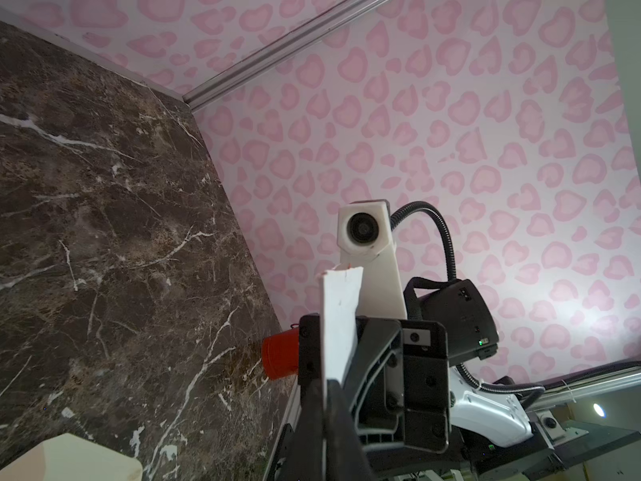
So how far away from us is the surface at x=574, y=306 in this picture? 27.3 in.
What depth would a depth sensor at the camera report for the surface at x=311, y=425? 2.8 in.
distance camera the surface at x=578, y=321 27.5 in.
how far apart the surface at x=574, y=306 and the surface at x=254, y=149 36.3 in.
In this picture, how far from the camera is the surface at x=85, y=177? 13.8 in.
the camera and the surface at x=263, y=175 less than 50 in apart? Yep.
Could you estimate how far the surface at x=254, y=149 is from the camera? 28.4 in.
